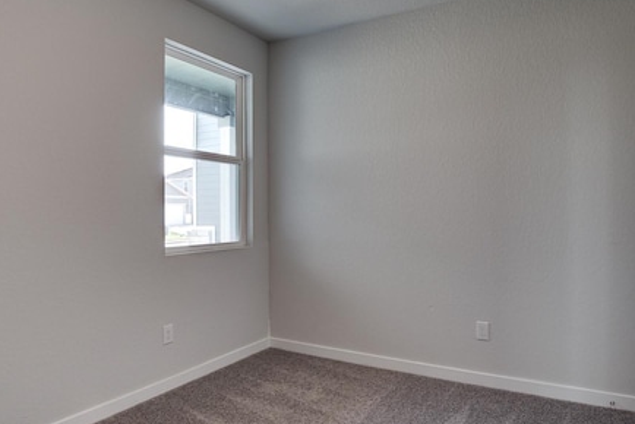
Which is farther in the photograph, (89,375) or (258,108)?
(258,108)

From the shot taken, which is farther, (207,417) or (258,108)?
(258,108)

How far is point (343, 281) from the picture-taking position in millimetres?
3358

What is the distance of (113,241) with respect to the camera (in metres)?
2.54

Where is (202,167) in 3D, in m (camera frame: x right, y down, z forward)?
(-0.83, -0.33, 3.20)

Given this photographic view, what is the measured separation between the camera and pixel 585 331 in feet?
8.14

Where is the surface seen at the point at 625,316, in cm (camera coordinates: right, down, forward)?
(177, 60, 236)

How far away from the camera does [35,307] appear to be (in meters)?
2.21

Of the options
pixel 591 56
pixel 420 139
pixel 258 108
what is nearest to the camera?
pixel 591 56

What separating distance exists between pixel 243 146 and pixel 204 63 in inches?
27.1

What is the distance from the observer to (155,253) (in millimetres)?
2777

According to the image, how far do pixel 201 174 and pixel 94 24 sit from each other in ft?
3.73

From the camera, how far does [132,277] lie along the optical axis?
2651 mm

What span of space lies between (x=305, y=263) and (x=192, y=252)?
932mm

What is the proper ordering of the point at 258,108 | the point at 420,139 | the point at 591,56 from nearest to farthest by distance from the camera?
the point at 591,56
the point at 420,139
the point at 258,108

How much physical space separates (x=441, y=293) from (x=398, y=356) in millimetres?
586

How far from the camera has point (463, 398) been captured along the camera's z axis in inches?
103

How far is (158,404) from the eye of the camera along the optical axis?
2.64 meters

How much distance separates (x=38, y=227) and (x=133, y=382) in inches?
42.4

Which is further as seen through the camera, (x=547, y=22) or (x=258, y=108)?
(x=258, y=108)

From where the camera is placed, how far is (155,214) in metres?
2.77

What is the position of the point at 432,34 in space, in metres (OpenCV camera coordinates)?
(0.81, -1.24, 2.94)

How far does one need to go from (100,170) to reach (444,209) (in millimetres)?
2141
